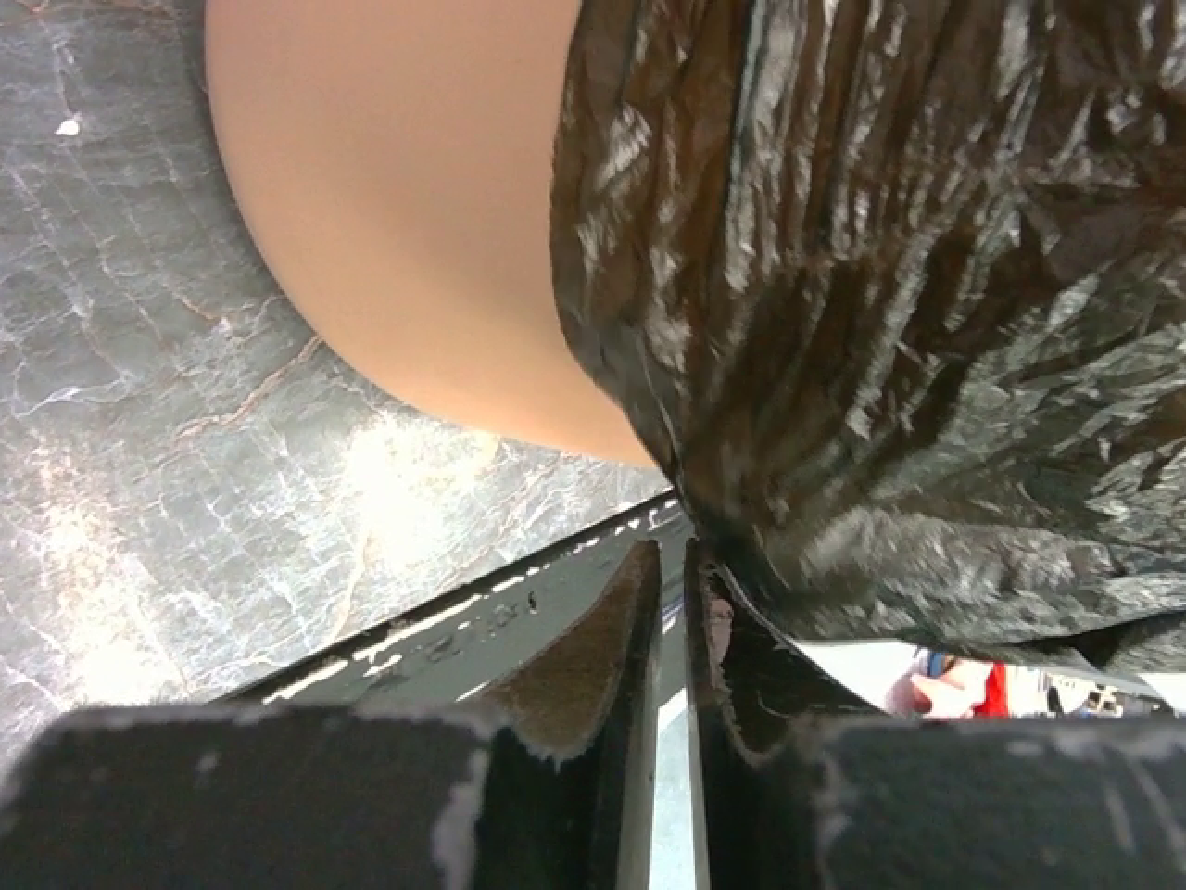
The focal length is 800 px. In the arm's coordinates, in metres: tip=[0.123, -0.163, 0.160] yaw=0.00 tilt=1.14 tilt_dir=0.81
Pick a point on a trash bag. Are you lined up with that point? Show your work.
Trash bag: at (1003, 267)
Where the gripper would land if it went straight down: (669, 547)
Offset right in the image ~ -0.022 m, ignoring height (the point only appears right of the landing spot because of the viewpoint)
Offset up in the image ~ 0.048 m
Image right, in the arm's axes = (cos(yaw), sin(yaw)) = (cos(0.00), sin(0.00)) = (1.000, 0.000)
Image up, in the arm's axes = (-sin(yaw), cos(yaw)) = (0.000, 1.000)
Move = offset right * image right + offset up * image up = -0.022 * (1.000, 0.000) + 0.048 * (0.000, 1.000) = (-0.022, 0.048) m
New position = tip + move = (0.123, -0.163) + (-0.022, 0.048) = (0.101, -0.115) m
Length of the move = sqrt((-0.022)**2 + 0.048**2) = 0.053 m
Lined up (within 0.02 m)? 0.053 >= 0.02, so no
